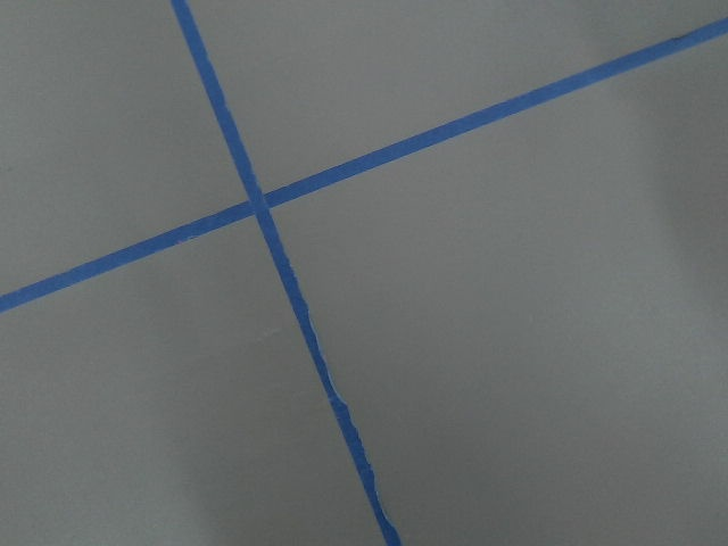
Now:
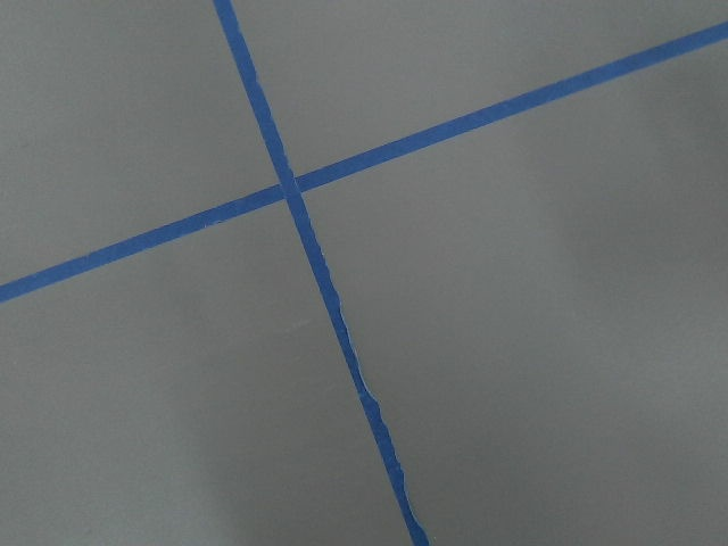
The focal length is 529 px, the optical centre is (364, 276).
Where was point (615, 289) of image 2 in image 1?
[569, 292]
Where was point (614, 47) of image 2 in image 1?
[558, 66]
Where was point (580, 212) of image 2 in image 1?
[533, 220]
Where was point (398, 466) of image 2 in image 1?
[368, 467]
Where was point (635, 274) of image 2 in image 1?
[586, 277]
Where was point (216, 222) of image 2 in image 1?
[190, 238]
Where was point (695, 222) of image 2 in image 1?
[641, 227]
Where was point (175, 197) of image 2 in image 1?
[150, 215]
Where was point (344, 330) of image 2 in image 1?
[313, 337]
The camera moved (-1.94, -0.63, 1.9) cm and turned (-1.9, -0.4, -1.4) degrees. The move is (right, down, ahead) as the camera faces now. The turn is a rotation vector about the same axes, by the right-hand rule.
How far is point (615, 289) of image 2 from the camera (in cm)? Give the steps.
In image 1: (569, 292)
Lens distortion: small
Corrected for the turn = (569, 292) rotated by (1.9, 0.4, 1.4) degrees = (573, 280)
Disparity in x = 573 − 615 = -42 px
Pixels from centre = 573 − 364 = 209 px
Depth = (focal length × move right − pixels from centre × move ahead) ÷ disparity = (529 × (-1.94) − 209 × 1.9) ÷ (-42) = (-1026.26 − 397.1) ÷ (-42) = -1423.36 ÷ (-42) = 33.9 cm
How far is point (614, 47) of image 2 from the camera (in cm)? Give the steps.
In image 1: (558, 66)
Lens distortion: small
Corrected for the turn = (558, 66) rotated by (1.9, 0.4, 1.4) degrees = (570, 50)
Disparity in x = 570 − 614 = -44 px
Pixels from centre = 570 − 364 = 206 px
Depth = (focal length × move right − pixels from centre × move ahead) ÷ disparity = (529 × (-1.94) − 206 × 1.9) ÷ (-44) = (-1026.26 − 391.4) ÷ (-44) = -1417.66 ÷ (-44) = 32.2 cm
